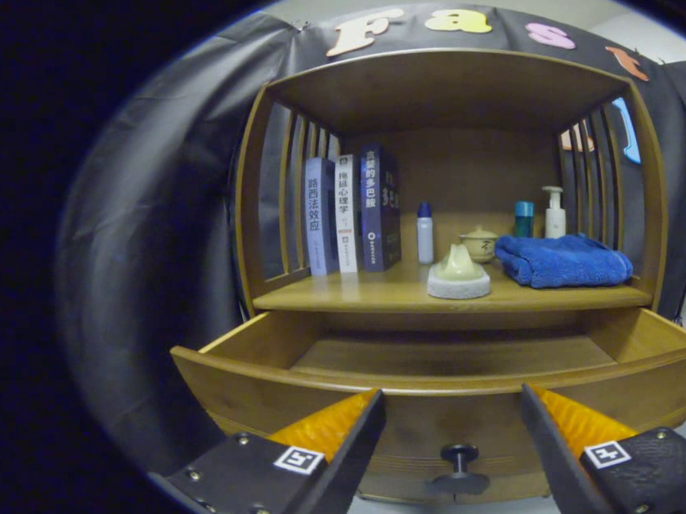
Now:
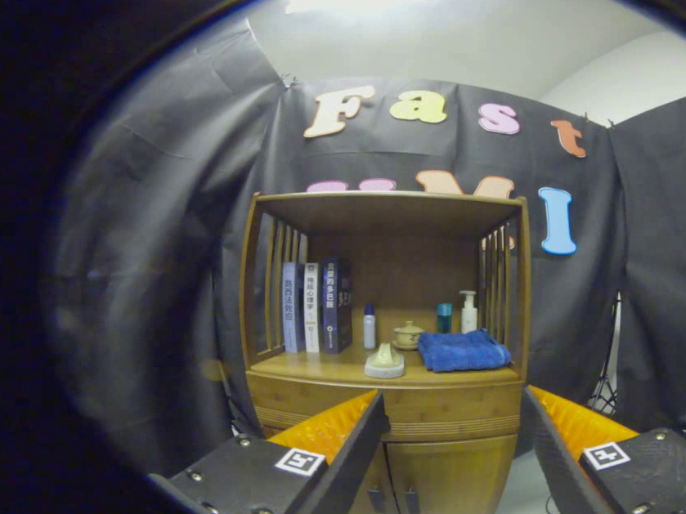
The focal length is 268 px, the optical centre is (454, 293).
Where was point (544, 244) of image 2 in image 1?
[626, 153]
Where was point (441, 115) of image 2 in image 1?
[485, 27]
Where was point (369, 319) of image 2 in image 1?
[424, 223]
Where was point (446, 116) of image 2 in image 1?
[491, 28]
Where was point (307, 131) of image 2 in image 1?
[329, 52]
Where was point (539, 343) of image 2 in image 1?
hidden
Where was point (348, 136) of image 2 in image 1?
[379, 47]
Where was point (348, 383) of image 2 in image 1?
[402, 309]
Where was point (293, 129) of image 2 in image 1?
[312, 54]
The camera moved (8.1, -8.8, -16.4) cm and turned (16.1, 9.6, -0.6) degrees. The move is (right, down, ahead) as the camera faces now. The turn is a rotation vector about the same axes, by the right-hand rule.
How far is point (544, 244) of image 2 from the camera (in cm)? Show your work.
Same point in image 1: (626, 153)
Lens distortion: too large to triangulate
Depth ~ 92.6 cm
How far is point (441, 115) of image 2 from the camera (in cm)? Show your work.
Same point in image 1: (485, 27)
Lens distortion: too large to triangulate
Depth ~ 91.4 cm
